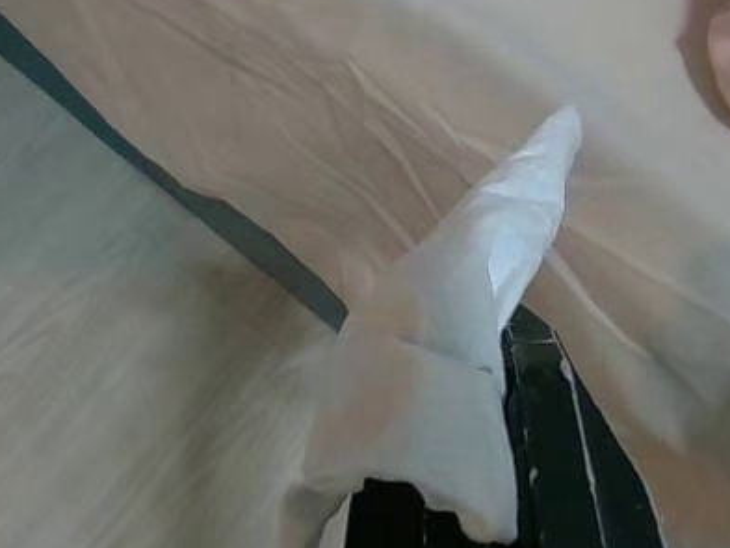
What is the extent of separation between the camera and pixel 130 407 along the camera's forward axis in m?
0.697

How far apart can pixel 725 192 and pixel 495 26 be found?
4.10 inches

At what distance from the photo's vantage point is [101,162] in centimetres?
76.5

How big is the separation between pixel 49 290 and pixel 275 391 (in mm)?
228

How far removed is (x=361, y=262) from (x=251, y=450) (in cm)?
31.2

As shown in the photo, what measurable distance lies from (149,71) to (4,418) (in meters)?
0.389

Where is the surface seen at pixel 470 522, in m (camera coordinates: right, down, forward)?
(0.010, 0.022, 0.068)

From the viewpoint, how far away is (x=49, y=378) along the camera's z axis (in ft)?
2.304

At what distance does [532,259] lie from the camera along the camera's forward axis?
97mm

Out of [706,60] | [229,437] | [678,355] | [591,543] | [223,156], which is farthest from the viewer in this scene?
[229,437]

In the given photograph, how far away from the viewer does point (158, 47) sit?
421mm

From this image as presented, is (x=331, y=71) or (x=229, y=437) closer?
(x=331, y=71)

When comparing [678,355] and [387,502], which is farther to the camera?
[678,355]

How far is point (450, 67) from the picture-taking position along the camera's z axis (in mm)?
292

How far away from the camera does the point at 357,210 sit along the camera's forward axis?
404 millimetres

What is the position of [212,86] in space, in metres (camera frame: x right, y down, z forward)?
(-0.080, -0.101, 0.411)

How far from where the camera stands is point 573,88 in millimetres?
273
